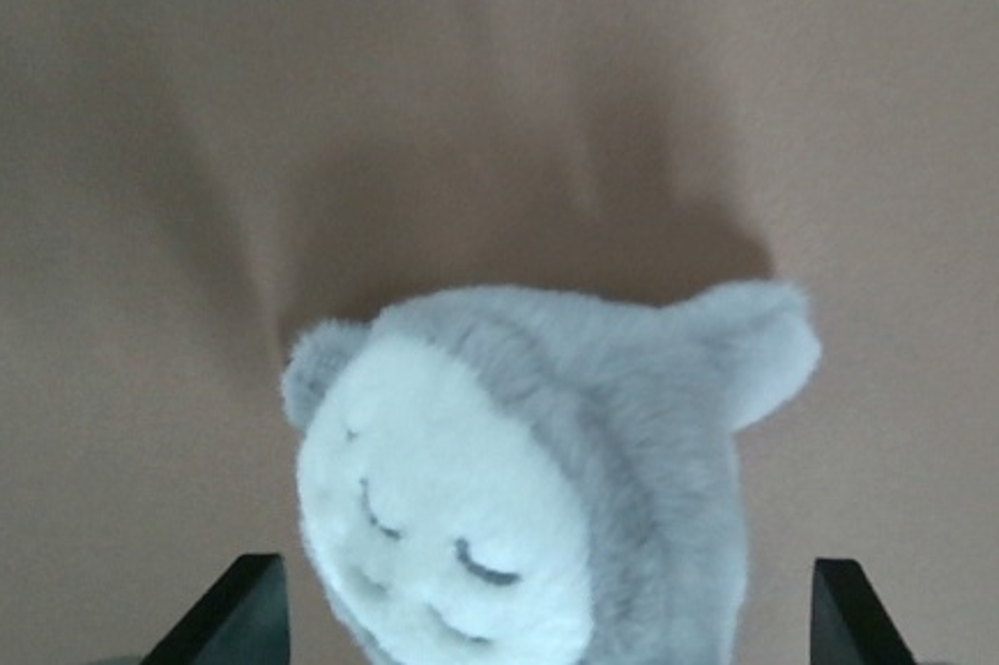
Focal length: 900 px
<question>Find the gripper displacement, left-right and up-down in the camera view, that aligns it with the grey plush toy @ x=530, y=539.
A: 0.1 centimeters left; 2.3 centimeters up B: 0.1 centimeters left; 2.3 centimeters down</question>
<answer>A: 0.1 centimeters left; 2.3 centimeters up</answer>
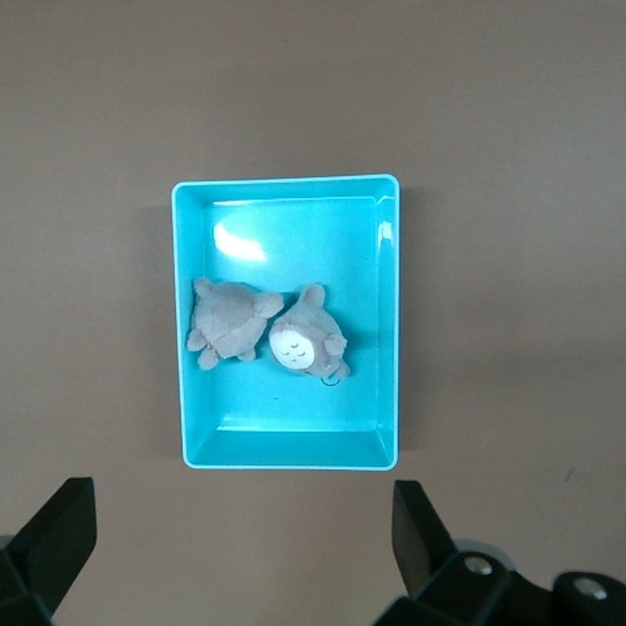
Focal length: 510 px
<question>Find the gripper displacement, left-right and up-down in the camera view, that aligns it with the rounder toy @ x=228, y=320.
A: 4.4 centimeters left; 2.3 centimeters down B: 4.4 centimeters left; 2.3 centimeters up C: 4.4 centimeters right; 2.3 centimeters up D: 4.4 centimeters right; 2.3 centimeters down</question>
<answer>B: 4.4 centimeters left; 2.3 centimeters up</answer>
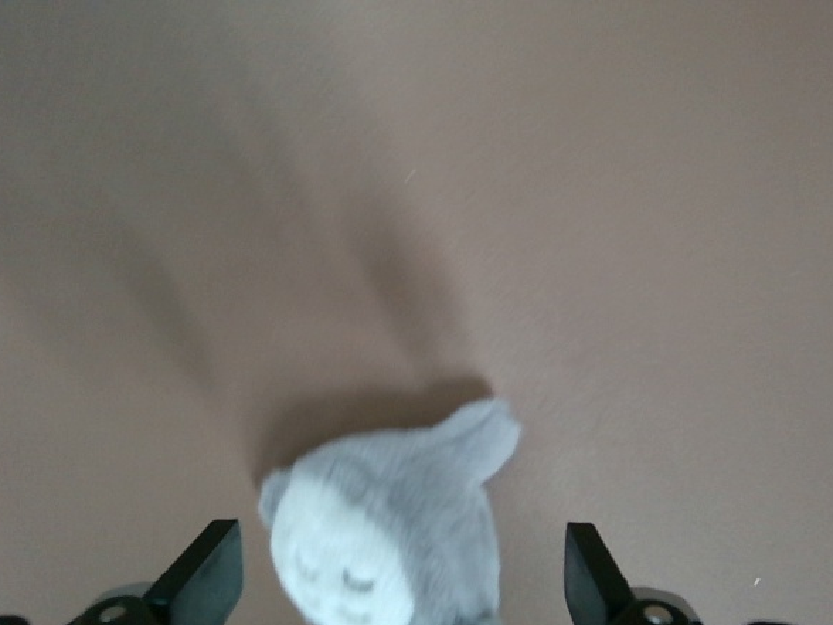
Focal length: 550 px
<question>Find the gripper displacement, left-right and up-down in the camera view, that aligns it with the plush toy. I need it in centimeters.</question>
<answer>0.6 centimeters left; 0.9 centimeters down</answer>
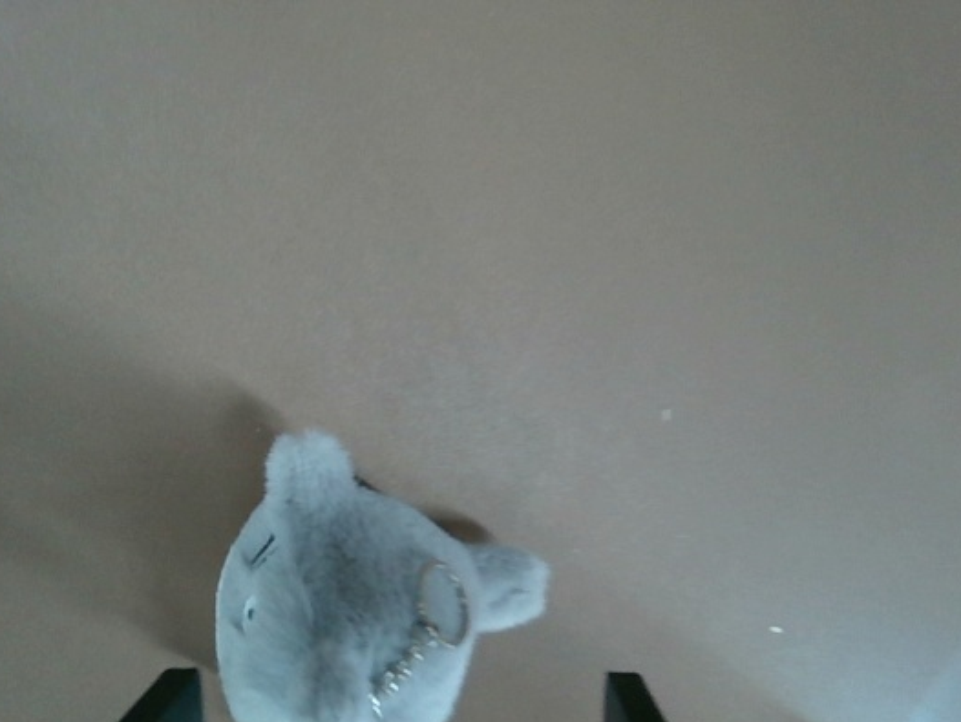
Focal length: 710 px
<question>Find the gripper displacement, left-right and up-down in the camera view, that aligns it with the toy. I need it in centimeters.</question>
<answer>1.7 centimeters left; 1.2 centimeters up</answer>
